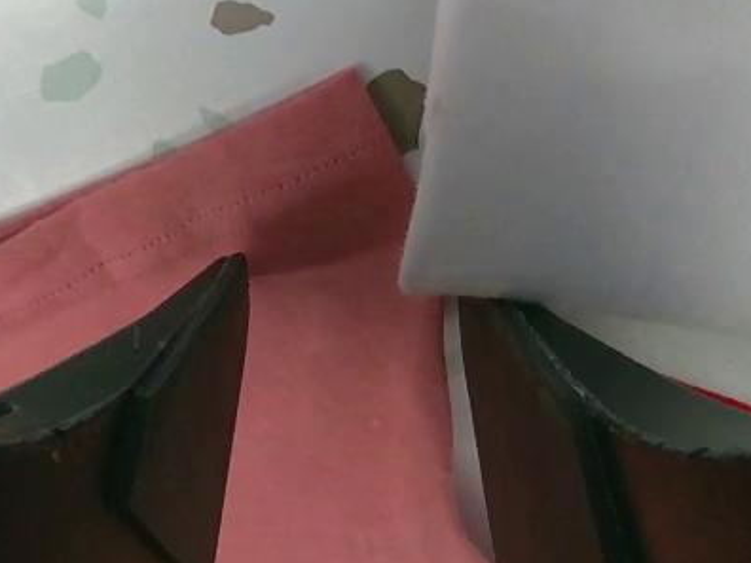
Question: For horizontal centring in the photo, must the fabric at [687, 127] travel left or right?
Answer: left

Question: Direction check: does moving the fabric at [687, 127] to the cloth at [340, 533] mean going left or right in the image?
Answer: left

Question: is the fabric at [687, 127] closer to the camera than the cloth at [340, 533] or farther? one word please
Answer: closer

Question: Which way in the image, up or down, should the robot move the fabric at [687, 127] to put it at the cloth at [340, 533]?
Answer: down

